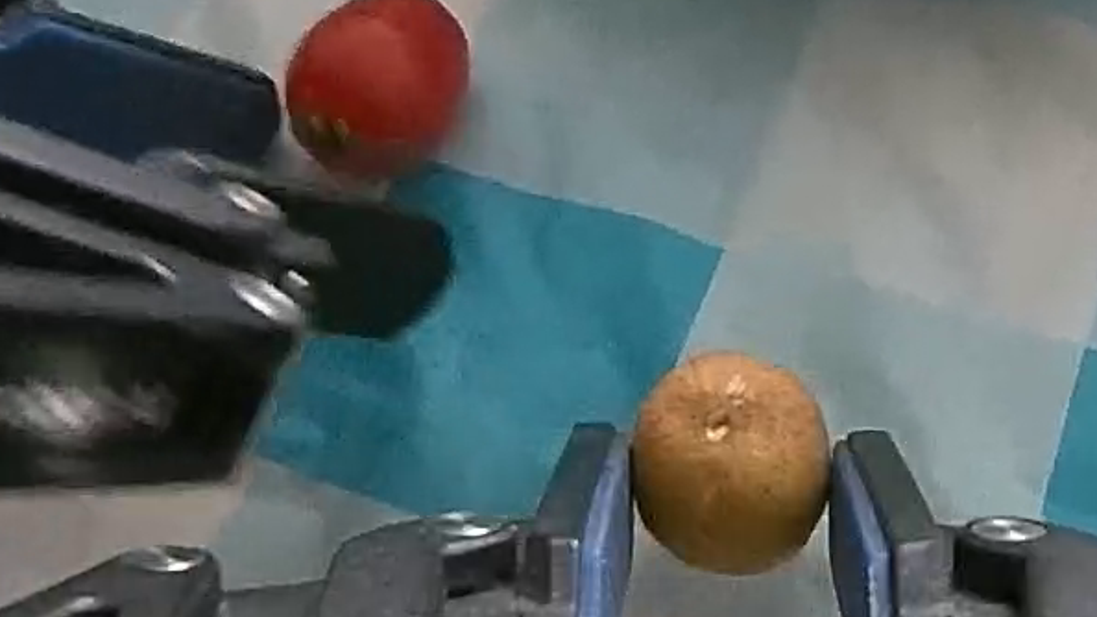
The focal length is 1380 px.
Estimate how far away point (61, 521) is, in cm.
18.6
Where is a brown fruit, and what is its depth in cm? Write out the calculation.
Position in the image: (730, 464)
Edges: (731, 351), (731, 575)
Size in pixels = 575 - 351 = 224 px
Real size: about 2.4 cm
Depth = focal length * real size / size in pixels = 1380 * 2.4 / 224 = 14.8 cm
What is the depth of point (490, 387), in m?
0.196
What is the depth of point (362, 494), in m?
0.187
